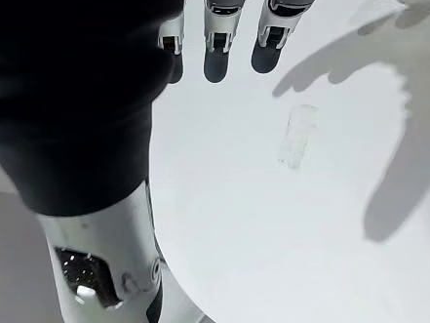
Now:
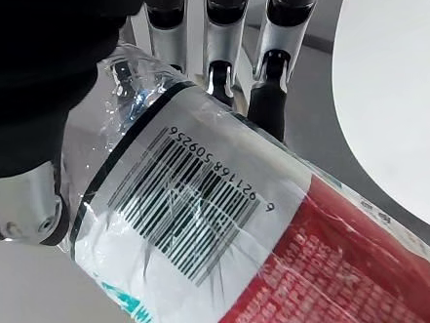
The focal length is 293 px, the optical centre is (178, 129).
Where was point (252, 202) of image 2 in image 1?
out of view
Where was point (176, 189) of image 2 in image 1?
out of view
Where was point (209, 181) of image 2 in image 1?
out of view
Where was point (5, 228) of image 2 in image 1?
on the gripper
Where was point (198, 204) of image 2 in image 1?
out of view
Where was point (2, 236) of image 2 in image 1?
on the gripper
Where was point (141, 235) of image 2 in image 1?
out of view
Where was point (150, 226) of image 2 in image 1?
out of view
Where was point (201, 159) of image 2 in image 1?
out of view
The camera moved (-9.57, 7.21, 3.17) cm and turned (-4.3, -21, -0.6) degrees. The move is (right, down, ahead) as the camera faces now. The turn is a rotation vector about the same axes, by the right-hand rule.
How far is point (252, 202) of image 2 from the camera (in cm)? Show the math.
Match in image 1: out of view, so can't triangulate
Estimated depth ≈ 7.7 cm
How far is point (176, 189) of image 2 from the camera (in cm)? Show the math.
Match in image 1: out of view, so can't triangulate
Estimated depth ≈ 8.0 cm
